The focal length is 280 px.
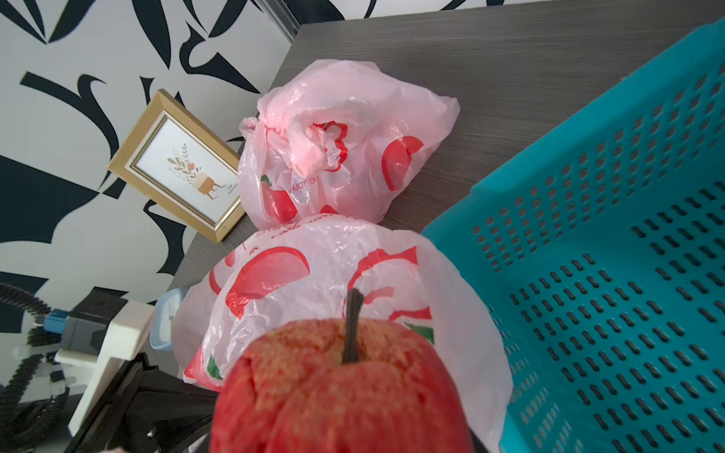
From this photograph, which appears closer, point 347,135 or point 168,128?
point 347,135

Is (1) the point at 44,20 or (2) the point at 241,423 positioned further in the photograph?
(1) the point at 44,20

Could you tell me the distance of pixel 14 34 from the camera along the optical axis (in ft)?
1.127

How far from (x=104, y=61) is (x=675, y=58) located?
64.1 cm

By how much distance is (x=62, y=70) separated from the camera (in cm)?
38.4

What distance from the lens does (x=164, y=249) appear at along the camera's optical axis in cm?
57.0

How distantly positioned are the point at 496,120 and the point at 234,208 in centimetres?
40.7

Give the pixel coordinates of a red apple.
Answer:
[342,405]

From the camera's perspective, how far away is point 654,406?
0.194 metres

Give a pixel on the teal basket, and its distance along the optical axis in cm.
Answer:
[627, 285], 22.0 cm

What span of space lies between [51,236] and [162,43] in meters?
0.359

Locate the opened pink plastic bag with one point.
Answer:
(330, 276)

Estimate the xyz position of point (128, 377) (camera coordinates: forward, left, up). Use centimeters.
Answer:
(22.1, 20.0, -12.0)

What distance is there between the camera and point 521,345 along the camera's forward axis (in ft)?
0.760

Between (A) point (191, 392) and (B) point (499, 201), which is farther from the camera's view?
(A) point (191, 392)

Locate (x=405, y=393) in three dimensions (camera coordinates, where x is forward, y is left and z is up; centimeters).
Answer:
(6.3, -1.0, -3.6)

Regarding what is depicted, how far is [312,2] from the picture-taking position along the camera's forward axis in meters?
0.539

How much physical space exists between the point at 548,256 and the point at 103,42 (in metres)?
0.644

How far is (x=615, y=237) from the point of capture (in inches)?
9.14

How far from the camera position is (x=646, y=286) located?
0.215 metres
